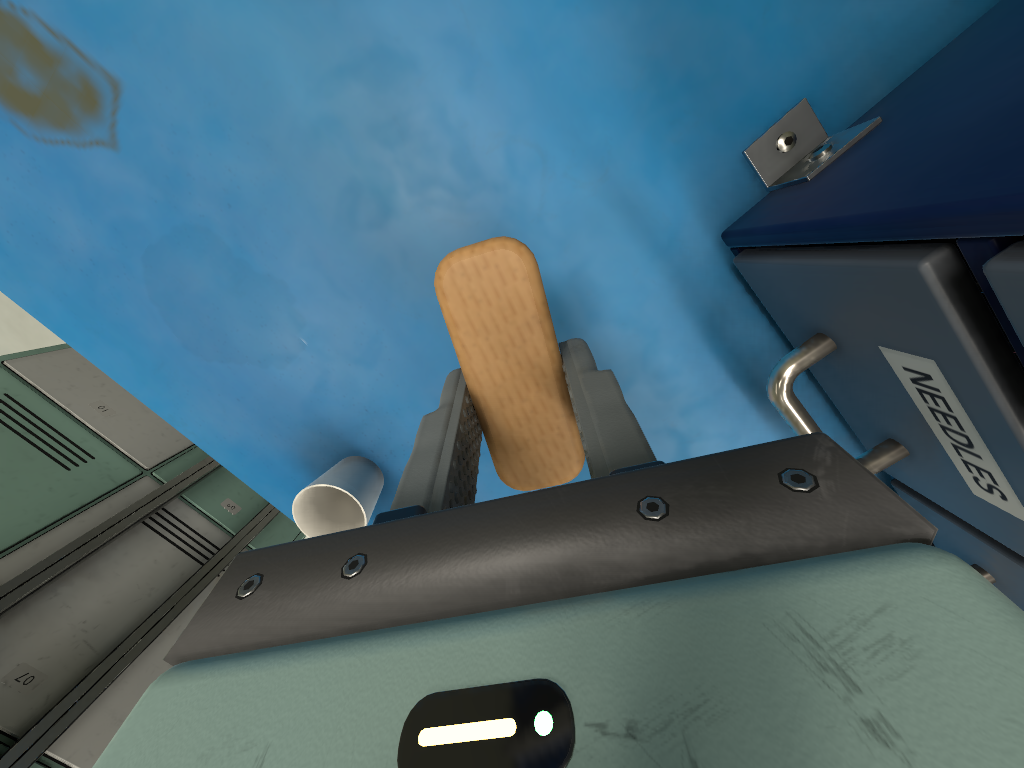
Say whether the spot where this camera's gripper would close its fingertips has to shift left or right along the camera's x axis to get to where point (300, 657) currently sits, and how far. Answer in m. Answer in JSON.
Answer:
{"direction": "left", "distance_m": 0.033}

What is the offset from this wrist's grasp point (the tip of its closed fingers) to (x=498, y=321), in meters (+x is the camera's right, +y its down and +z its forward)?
(-0.008, -0.017, -0.028)

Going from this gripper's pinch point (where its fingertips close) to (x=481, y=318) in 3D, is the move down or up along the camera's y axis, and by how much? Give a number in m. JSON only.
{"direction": "up", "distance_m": 0.018}

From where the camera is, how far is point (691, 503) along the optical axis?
55 mm

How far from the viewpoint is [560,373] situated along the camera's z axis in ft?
0.427

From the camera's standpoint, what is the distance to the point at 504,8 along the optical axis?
16.7 cm

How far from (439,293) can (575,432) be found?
0.069 m

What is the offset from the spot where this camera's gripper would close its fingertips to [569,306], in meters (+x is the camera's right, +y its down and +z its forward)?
(0.029, -0.040, 0.056)

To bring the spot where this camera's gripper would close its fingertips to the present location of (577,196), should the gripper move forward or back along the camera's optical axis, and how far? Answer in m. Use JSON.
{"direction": "forward", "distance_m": 0.038}

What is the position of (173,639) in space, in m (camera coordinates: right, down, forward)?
(-0.478, 0.361, 0.523)

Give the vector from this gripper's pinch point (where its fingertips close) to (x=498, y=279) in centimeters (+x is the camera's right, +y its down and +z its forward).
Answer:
(-0.8, -3.0, -3.2)

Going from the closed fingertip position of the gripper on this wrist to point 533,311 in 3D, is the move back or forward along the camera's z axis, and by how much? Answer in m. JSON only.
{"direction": "back", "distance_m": 0.030}

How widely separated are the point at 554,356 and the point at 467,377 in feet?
0.104

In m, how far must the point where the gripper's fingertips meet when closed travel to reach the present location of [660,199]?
0.122

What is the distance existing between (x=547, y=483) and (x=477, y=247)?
9.0cm

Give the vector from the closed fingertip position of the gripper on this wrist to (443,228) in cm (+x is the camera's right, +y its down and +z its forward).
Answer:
(-4.0, -8.0, 4.6)

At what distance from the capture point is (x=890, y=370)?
0.460 feet

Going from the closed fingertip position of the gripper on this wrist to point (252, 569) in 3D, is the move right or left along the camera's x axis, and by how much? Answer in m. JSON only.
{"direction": "left", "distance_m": 0.052}

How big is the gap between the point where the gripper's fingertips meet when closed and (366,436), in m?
0.139

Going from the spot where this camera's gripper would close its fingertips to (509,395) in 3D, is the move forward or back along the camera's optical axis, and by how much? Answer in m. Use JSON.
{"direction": "back", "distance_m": 0.020}
